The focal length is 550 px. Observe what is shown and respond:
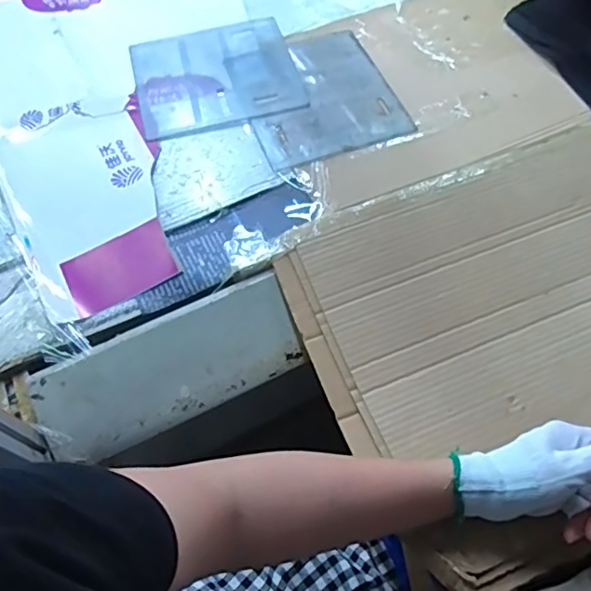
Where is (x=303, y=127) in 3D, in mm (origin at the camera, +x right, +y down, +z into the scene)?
(11, -216, 697)

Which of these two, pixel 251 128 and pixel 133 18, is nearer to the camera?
pixel 251 128

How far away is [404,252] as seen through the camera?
584mm

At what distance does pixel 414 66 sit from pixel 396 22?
9.6 cm

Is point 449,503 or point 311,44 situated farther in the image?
point 311,44

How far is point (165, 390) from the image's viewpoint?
1.833ft

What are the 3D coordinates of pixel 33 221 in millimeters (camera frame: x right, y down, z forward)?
(-308, -87, 648)

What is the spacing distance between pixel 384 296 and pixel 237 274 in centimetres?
15.7

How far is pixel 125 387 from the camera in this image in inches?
21.78

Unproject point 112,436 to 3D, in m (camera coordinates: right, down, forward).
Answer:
(-0.178, 0.137, 0.544)

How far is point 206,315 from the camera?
57.4 cm

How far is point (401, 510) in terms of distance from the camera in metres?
0.413

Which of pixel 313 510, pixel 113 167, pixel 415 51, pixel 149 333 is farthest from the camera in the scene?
pixel 415 51

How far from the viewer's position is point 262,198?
65.8cm

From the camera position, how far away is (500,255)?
588 mm

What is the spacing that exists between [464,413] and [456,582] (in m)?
0.141

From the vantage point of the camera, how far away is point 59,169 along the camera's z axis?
67.7cm

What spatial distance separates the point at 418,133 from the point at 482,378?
1.077 feet

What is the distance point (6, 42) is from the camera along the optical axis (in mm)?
793

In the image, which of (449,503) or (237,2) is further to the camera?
(237,2)

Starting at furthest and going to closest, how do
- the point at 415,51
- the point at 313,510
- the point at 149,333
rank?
1. the point at 415,51
2. the point at 149,333
3. the point at 313,510

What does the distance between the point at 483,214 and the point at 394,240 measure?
10.7 cm

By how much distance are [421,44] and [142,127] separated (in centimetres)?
40.8
